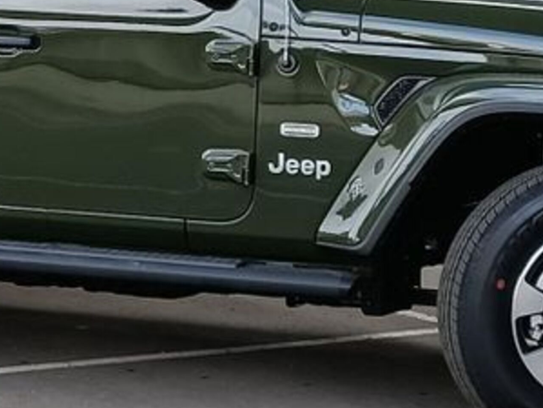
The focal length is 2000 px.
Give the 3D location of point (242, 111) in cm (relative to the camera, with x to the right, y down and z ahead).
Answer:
(-10, -30, 661)

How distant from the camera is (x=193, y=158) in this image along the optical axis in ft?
21.9

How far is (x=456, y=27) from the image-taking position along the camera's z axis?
21.0 feet

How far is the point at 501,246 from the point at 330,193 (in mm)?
613

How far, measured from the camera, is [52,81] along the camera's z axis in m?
6.80

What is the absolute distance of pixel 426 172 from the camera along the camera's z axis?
640 cm

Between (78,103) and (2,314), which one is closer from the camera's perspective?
(78,103)

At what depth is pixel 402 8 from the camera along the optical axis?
6487 millimetres

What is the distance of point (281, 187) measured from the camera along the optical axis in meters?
6.59

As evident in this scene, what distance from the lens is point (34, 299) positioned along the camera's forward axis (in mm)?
8695

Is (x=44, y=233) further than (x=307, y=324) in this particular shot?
No

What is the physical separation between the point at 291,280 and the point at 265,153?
1.39 ft

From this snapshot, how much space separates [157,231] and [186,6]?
0.76 m

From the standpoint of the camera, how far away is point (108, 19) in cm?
672

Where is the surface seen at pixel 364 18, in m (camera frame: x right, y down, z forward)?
(0.30, -0.60, 6.50)

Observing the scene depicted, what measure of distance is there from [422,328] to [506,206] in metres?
2.14

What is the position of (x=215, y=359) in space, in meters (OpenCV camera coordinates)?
(-0.21, 0.59, 7.60)

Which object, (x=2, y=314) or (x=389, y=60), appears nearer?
(x=389, y=60)

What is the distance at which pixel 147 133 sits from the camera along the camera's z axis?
22.0ft

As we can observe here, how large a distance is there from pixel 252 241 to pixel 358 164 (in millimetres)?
455

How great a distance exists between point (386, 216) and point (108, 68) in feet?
3.58
